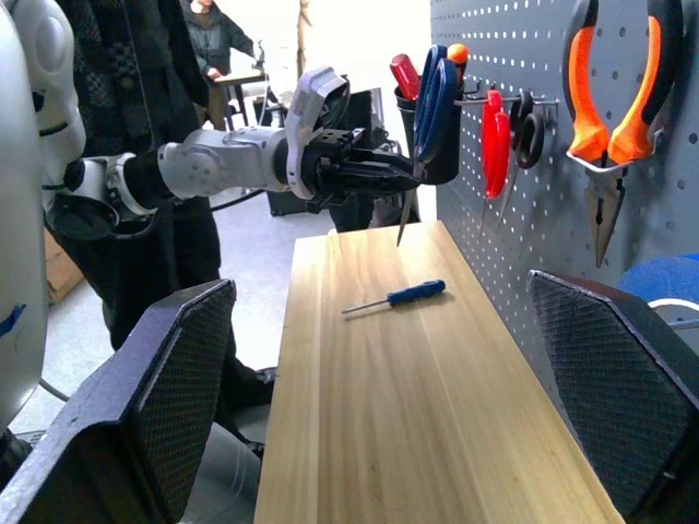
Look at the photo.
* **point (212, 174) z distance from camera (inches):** 17
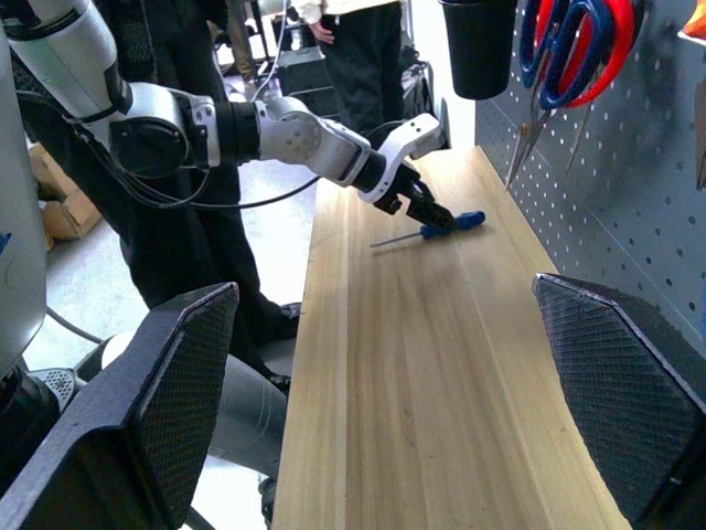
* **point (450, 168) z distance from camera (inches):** 29
